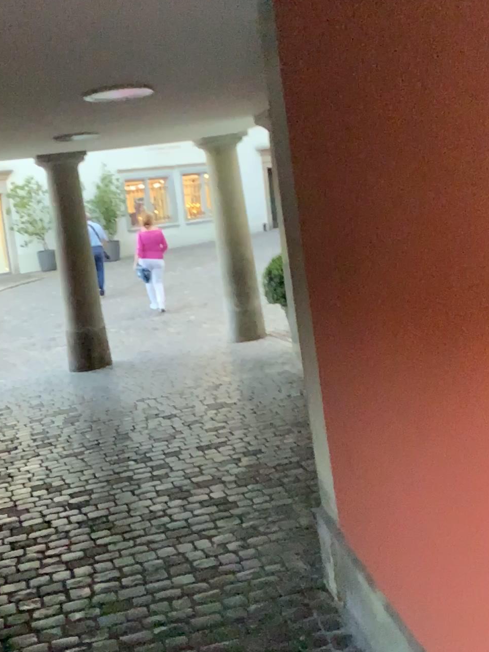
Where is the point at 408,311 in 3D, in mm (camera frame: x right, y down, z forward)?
(348, -31, 1740)

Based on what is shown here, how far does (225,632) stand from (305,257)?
1256 mm

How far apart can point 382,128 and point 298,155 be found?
725 mm

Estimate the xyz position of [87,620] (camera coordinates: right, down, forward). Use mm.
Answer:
(-553, 1040, 2872)

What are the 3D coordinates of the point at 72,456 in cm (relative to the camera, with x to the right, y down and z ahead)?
(-105, 80, 493)

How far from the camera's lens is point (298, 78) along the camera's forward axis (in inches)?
89.2

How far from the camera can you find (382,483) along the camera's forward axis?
2127 millimetres

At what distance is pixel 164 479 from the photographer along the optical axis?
14.2 ft

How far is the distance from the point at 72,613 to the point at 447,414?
1.88 m

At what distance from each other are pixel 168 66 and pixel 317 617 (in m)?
2.46

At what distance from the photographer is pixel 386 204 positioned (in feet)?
5.81

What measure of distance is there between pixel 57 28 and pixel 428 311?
1749 mm

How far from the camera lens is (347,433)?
2.40 metres

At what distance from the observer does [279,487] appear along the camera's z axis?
4.06 m

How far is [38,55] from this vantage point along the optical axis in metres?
3.08

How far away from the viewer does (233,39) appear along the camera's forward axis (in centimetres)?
319

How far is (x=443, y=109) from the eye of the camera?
1.41 m
